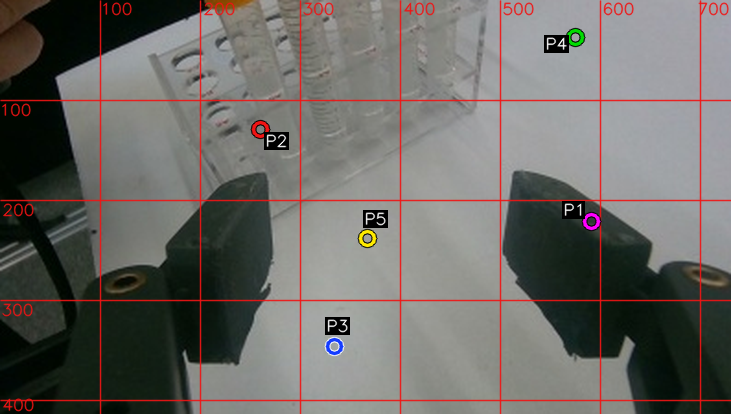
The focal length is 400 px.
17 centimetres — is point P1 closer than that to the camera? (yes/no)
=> yes
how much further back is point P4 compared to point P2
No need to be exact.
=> 10 centimetres
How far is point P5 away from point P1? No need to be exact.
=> 14 centimetres
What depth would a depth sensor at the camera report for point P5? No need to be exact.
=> 21 centimetres
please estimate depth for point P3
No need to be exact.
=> 18 centimetres
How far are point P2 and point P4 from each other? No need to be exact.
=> 23 centimetres
